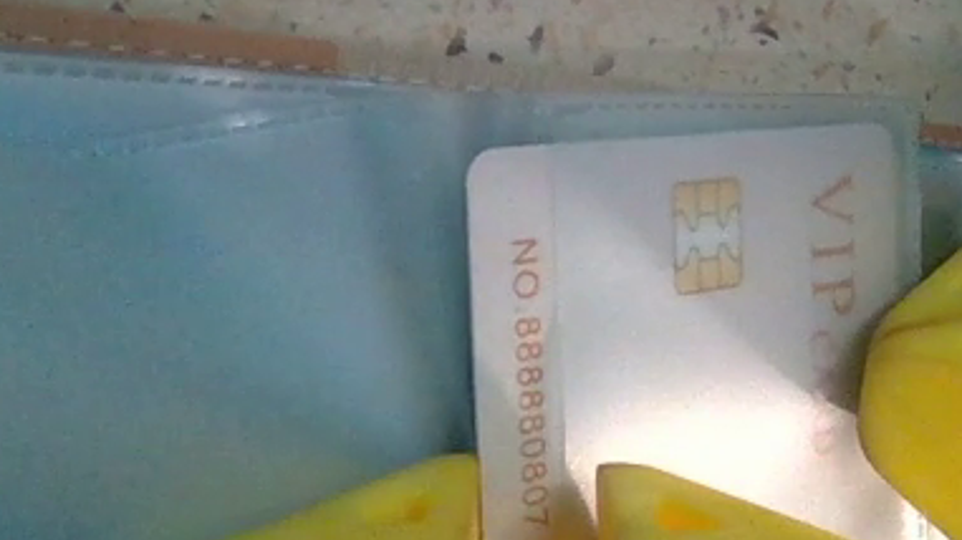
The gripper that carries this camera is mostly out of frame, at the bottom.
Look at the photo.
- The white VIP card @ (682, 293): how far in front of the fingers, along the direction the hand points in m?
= 0.014
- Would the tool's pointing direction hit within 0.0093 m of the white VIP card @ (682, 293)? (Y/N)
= N
